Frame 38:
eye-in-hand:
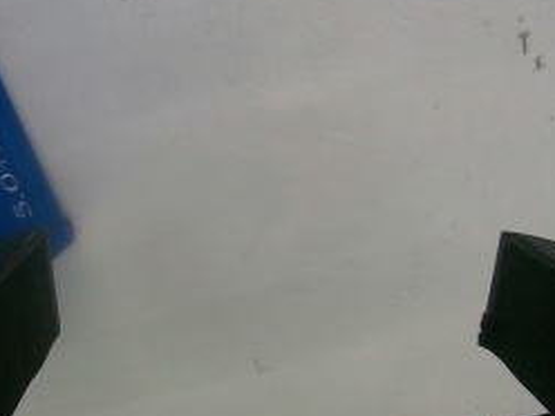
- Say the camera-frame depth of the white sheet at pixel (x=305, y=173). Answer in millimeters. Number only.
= 196
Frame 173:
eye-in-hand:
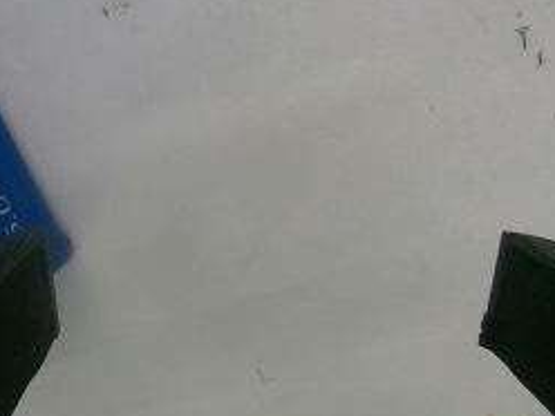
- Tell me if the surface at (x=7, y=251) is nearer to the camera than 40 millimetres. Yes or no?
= No
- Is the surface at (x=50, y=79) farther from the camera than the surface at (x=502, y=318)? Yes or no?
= Yes
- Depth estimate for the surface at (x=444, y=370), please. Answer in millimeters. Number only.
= 218
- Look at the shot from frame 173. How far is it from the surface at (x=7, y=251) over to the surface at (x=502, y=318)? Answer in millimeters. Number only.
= 91
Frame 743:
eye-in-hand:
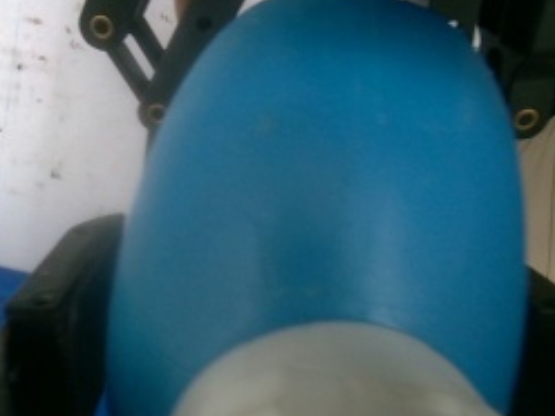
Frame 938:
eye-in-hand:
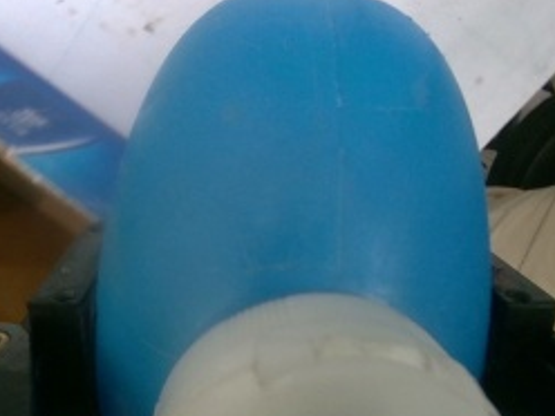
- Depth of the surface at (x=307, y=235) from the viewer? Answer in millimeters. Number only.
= 67
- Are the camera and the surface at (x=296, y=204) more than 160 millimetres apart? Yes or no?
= No
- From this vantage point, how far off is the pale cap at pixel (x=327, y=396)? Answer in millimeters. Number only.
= 47
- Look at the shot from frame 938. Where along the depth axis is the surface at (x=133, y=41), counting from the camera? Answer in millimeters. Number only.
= 361
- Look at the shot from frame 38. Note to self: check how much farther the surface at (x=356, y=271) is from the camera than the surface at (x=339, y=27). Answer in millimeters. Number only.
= 28
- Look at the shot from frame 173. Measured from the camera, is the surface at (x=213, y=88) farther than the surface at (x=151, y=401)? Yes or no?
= No
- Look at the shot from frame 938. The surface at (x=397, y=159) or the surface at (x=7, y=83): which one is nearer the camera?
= surface at (x=397, y=159)
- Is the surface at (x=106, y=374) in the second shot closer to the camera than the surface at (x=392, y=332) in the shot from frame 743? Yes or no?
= No
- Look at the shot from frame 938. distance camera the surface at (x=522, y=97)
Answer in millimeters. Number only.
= 399
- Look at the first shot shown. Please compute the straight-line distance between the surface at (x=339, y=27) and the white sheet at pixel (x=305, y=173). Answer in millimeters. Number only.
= 55
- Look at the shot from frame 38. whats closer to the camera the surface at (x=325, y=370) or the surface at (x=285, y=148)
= surface at (x=285, y=148)
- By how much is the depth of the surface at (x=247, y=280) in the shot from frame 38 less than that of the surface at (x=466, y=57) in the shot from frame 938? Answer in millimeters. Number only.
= 179
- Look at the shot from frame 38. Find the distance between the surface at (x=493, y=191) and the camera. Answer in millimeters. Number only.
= 203
